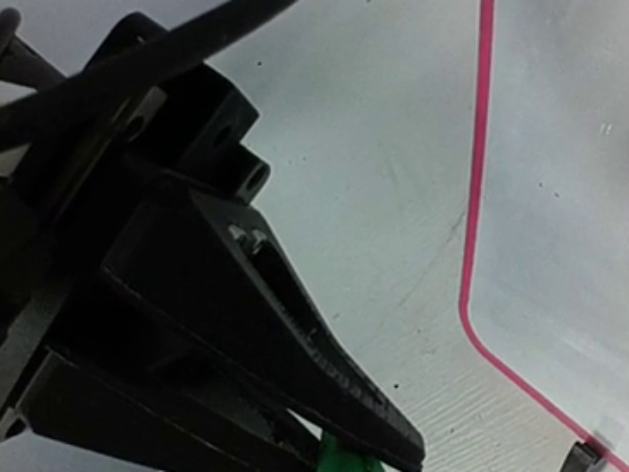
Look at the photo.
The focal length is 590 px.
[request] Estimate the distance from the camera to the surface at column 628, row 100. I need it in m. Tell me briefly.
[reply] 0.173 m from the camera.
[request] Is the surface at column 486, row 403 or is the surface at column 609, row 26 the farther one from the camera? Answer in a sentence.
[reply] That would be the surface at column 486, row 403.
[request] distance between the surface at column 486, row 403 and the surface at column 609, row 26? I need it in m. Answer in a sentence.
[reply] That's roughly 0.231 m.
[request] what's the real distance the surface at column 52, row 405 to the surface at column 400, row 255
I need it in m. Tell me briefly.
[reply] Somewhere around 0.314 m.
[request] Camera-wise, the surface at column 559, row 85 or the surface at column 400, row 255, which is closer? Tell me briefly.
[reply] The surface at column 559, row 85.
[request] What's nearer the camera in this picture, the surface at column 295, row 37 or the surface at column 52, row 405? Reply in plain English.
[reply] The surface at column 52, row 405, by the look of it.
